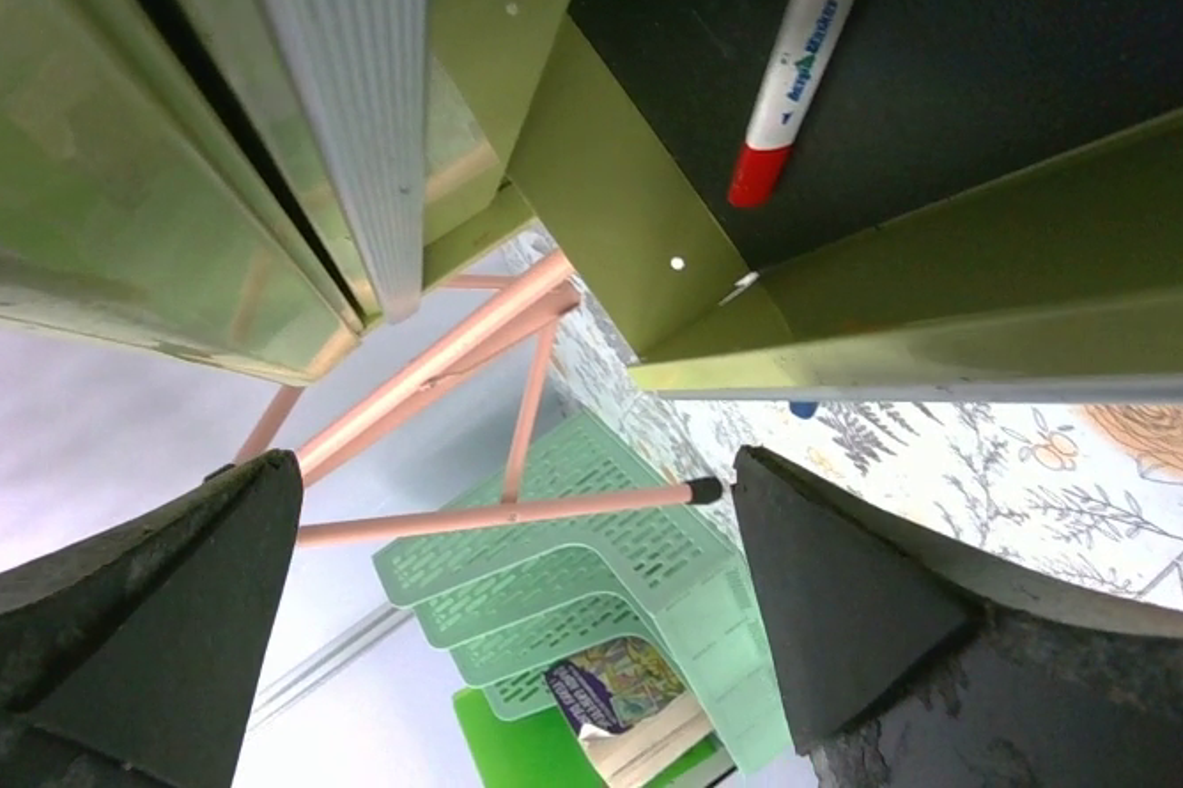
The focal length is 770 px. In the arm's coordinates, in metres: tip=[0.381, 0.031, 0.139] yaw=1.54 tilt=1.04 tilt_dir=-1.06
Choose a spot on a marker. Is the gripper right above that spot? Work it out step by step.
Marker: pixel (813, 30)
Going straight down, the gripper lands at: (977, 147)
Error right in the image ≈ -0.044 m
Error up in the image ≈ -0.001 m
Image right, in the arm's axes = (cos(yaw), sin(yaw)) = (cos(1.54), sin(1.54)) = (0.031, 1.000)
Image up, in the arm's axes = (-sin(yaw), cos(yaw)) = (-1.000, 0.031)
Move = error right × image right + error up × image up = -0.044 × (0.031, 1.000) + (-0.001) × (-1.000, 0.031) = (0.000, -0.044) m
New position = tip + move = (0.381, 0.031) + (0.000, -0.044) = (0.381, -0.013) m
Distance to move = √(0.000² + (-0.044)²) = 0.044 m
Lined up (within 0.02 m)? 0.044 ≥ 0.02, so no
